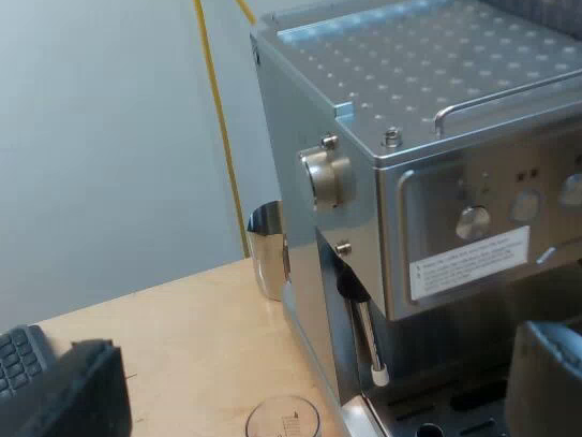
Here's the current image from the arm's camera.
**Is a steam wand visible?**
yes

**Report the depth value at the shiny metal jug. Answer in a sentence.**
I'd estimate 28.1 inches.

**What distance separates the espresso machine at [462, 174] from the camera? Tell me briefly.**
Looks like 12.3 inches.

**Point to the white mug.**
I don't see the white mug anywhere in the frame.

